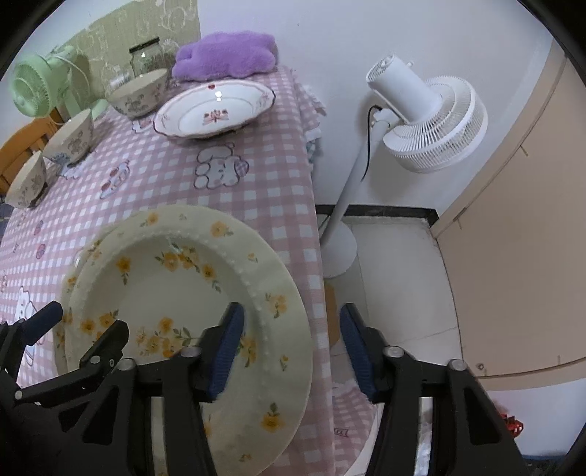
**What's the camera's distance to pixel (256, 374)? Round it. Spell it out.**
ten centimetres

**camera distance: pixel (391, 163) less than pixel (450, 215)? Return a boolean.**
true

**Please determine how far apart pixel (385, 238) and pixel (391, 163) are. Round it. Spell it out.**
forty-one centimetres

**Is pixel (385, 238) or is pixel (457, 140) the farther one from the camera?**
pixel (385, 238)

